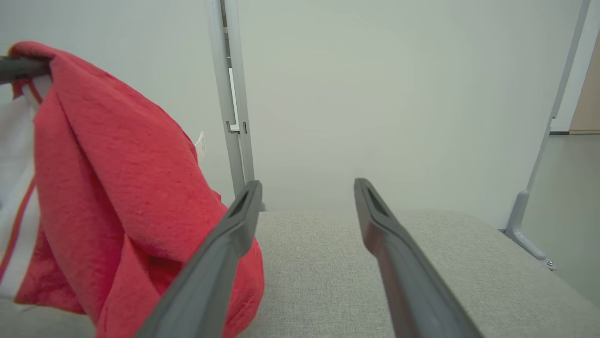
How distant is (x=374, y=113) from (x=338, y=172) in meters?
0.210

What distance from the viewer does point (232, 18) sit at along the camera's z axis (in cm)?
60.7

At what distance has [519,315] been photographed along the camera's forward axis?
0.778 feet

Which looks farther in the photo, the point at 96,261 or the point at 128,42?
the point at 128,42

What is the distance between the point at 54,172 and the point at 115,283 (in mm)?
81

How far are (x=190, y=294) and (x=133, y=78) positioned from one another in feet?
2.659

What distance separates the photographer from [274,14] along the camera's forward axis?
0.602 m

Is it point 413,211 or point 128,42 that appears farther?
point 128,42

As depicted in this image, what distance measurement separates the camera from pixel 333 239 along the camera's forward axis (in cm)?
36.9

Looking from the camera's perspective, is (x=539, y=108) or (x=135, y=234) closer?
(x=135, y=234)

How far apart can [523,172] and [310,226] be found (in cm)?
83.0

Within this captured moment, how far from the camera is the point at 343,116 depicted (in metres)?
0.692

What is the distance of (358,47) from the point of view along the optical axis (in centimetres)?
63.0

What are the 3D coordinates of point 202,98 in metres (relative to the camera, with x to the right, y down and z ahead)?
(-0.289, -0.203, 0.683)

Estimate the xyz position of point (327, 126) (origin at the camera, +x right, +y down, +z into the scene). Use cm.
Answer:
(8.6, -12.2, 70.2)

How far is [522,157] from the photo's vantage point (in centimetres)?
74.7

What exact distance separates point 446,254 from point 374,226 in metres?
0.335

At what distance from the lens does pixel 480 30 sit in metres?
0.618

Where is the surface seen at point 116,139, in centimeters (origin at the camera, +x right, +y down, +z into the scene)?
(-12.6, -1.9, 15.6)

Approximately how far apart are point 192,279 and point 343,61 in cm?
68.0

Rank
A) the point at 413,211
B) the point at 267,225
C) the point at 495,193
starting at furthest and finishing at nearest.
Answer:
the point at 495,193 > the point at 413,211 > the point at 267,225

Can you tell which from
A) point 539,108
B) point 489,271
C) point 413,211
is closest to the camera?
point 489,271

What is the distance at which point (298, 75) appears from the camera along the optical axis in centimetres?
65.3
